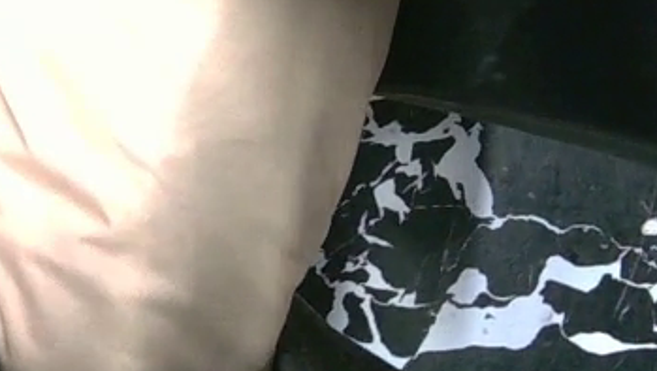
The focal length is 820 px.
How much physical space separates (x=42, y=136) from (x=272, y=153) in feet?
0.09

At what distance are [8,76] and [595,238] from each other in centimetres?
13.4

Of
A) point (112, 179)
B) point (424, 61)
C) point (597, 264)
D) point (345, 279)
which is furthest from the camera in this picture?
point (597, 264)

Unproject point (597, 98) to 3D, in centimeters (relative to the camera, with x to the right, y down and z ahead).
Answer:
(3.3, -1.1, 11.1)

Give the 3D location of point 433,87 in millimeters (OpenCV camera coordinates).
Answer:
(14, -14, 121)

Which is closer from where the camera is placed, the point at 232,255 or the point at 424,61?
the point at 232,255

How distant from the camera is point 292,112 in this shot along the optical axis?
0.10m

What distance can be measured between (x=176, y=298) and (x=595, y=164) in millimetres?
117

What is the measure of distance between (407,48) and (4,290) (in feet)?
0.21

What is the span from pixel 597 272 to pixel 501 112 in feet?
0.27

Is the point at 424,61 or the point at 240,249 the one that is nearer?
the point at 240,249

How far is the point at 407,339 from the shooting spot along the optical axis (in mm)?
172

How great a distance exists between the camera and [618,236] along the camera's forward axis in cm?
18.8

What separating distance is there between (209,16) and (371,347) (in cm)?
9.9

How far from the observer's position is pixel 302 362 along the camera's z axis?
10.1 centimetres

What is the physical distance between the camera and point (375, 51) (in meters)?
0.11

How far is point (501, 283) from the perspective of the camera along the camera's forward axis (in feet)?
0.59

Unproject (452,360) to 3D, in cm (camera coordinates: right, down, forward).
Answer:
(2.4, 3.6, 17.6)

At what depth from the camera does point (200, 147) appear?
89mm

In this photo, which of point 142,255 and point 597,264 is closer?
point 142,255

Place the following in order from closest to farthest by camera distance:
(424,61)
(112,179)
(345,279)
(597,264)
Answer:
1. (112,179)
2. (424,61)
3. (345,279)
4. (597,264)

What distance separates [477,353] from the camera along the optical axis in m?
0.18

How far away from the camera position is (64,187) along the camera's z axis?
9.0 centimetres
